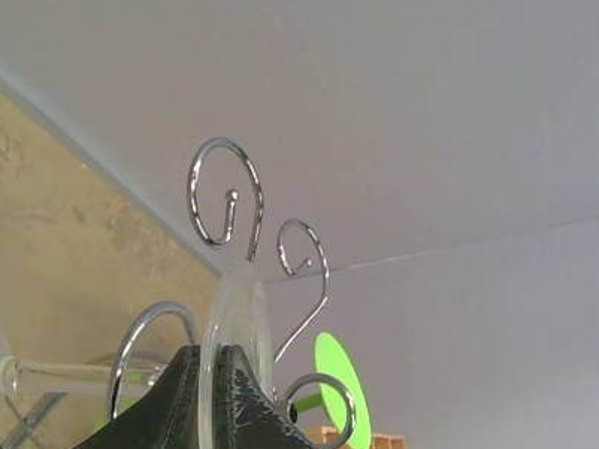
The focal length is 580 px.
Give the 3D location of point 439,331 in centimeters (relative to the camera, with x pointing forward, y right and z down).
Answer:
(91.2, 21.5, 16.7)

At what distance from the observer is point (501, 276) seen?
3.021 feet

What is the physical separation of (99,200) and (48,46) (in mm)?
196

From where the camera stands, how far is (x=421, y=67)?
64.0 centimetres

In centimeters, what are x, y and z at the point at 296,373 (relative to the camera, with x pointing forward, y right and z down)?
(96.1, -0.6, 24.9)

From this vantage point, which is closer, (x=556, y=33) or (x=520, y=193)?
(x=556, y=33)

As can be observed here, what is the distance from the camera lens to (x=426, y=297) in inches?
37.28

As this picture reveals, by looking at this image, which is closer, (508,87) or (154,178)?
(508,87)

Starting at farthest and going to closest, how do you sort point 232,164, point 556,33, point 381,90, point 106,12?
point 232,164, point 381,90, point 556,33, point 106,12

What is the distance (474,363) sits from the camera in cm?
87.1

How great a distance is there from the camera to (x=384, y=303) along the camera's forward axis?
38.10 inches

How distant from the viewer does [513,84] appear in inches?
26.21

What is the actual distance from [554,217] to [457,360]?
25.9 cm

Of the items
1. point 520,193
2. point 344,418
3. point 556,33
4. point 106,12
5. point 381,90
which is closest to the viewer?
point 344,418

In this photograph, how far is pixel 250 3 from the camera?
561mm

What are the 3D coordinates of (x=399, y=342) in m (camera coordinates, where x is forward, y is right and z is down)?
(0.927, 0.157, 0.187)

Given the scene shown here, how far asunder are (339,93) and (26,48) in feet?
1.11

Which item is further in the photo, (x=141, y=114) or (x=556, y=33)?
(x=141, y=114)

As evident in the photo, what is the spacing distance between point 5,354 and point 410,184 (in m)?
0.55

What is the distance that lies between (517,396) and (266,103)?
53.5 cm

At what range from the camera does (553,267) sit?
2.947 ft

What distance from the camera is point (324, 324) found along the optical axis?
987 mm

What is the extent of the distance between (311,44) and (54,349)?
0.41 metres
